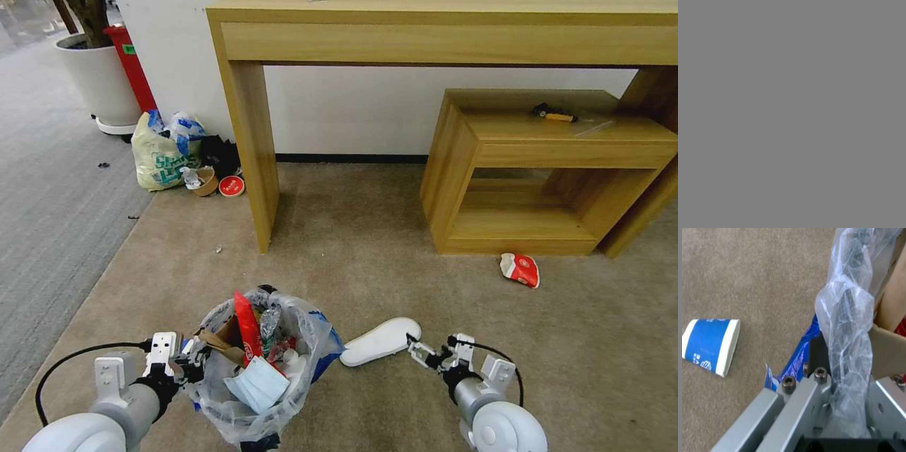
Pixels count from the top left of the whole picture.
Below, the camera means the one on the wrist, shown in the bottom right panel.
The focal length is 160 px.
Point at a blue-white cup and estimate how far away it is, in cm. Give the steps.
Location: (709, 345)
Edges: (682, 334), (734, 349)
Size in pixels = √((734 - 682)² + (349 - 334)²) = 54 px
Real size ≈ 12.3 cm
Distance = focal length · real size / size in pixels = 160 · 12.3 / 54 = 36.4 cm
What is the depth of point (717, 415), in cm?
35.3
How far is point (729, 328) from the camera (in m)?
0.390
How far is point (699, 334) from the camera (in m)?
0.378
